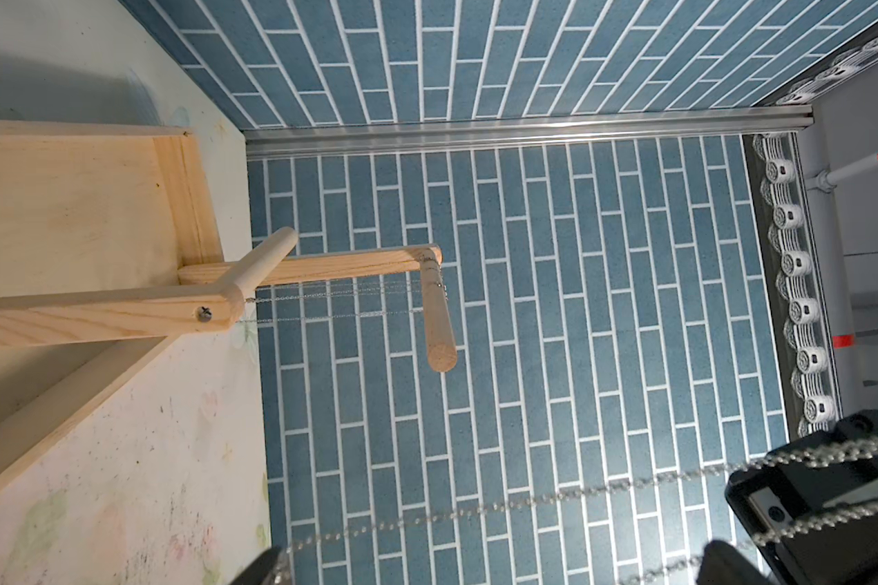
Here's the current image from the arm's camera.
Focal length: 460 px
Looking down the gripper's axis, the fingertips are behind the stand at pixel (64, 313) by 10.0 centimeters.
With respect to the gripper tips, the lateral displacement of the stand at pixel (64, 313) is 17.4 centimeters left.
